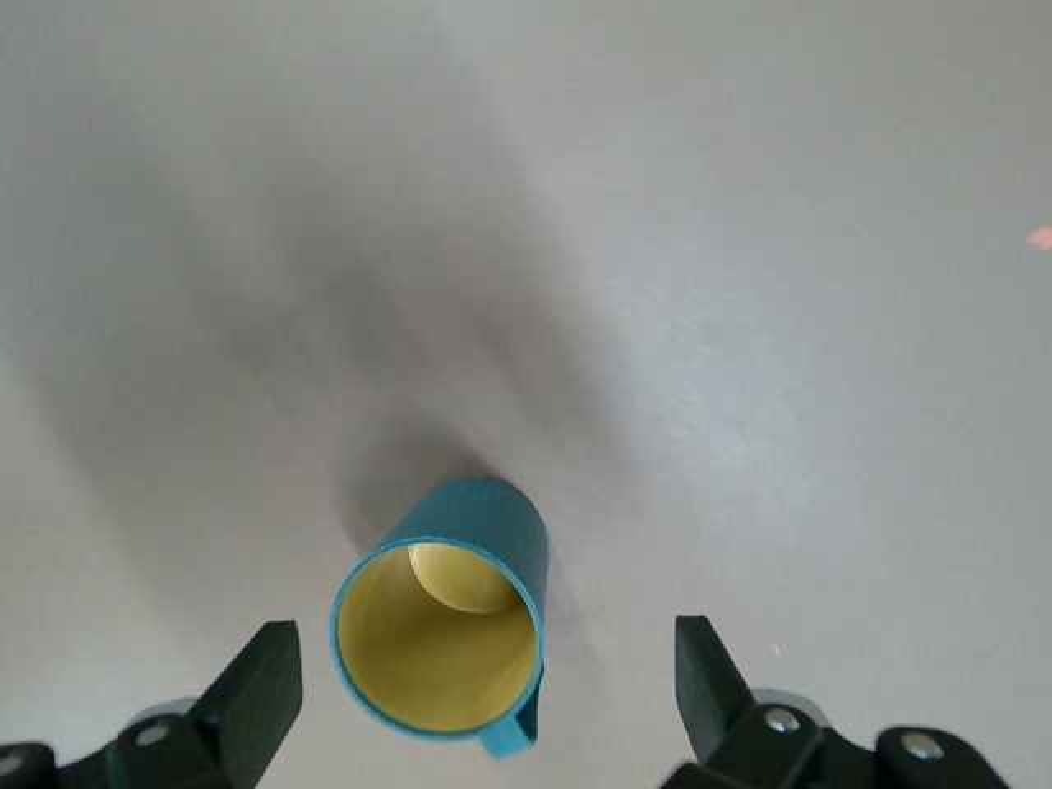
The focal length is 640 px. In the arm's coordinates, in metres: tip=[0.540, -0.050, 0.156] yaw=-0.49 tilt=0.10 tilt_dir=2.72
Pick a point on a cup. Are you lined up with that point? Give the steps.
Cup: pixel (438, 659)
Going straight down, the gripper lands at: (536, 478)
Gap right in the picture ≈ -0.039 m
Gap up in the picture ≈ -0.067 m
Picture right, in the arm's axes = (cos(yaw), sin(yaw)) = (cos(-0.49), sin(-0.49)) = (0.882, -0.471)
Picture up, in the arm's axes = (-sin(yaw), cos(yaw)) = (0.471, 0.882)
Move = gap right × picture right + gap up × picture up = -0.039 × (0.882, -0.471) + (-0.067) × (0.471, 0.882) = (-0.066, -0.041) m
New position = tip + move = (0.540, -0.050) + (-0.066, -0.041) = (0.474, -0.091) m
Length of the move = √((-0.066)² + (-0.041)²) = 0.078 m
Lined up (within 0.02 m)? 0.078 ≥ 0.02, so no
